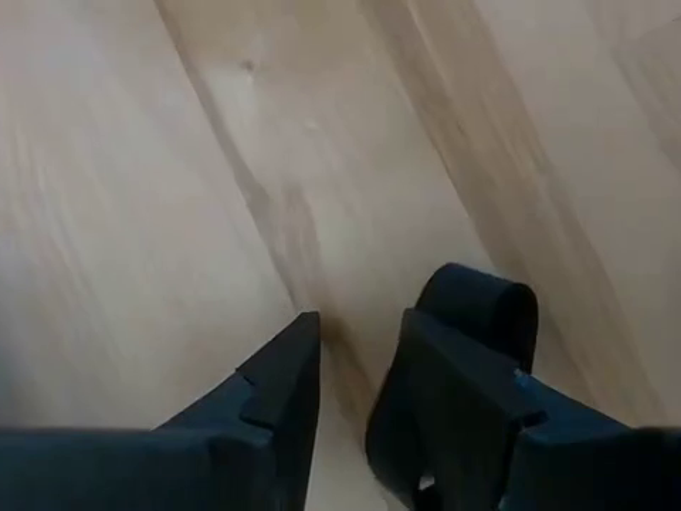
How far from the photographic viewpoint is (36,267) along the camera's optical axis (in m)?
0.116

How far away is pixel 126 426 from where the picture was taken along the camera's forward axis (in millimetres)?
113

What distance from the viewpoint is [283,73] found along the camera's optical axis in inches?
4.49

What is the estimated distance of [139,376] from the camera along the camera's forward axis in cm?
11.3

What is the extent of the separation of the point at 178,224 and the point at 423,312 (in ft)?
0.209

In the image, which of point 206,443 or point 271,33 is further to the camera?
point 271,33

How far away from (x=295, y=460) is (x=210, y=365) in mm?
49

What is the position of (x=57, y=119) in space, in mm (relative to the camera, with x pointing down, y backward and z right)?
(-36, -118, -74)

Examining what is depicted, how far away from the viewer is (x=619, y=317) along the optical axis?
10.6 centimetres

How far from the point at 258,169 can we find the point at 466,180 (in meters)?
0.050

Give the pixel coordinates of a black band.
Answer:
(498, 290)

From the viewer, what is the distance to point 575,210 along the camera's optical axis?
0.353ft

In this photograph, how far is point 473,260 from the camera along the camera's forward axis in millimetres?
109

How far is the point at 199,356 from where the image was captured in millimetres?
112

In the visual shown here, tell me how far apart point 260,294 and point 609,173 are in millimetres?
86

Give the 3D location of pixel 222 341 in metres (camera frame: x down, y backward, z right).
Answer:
(0.021, -0.112, -0.029)

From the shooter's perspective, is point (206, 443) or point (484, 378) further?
point (484, 378)
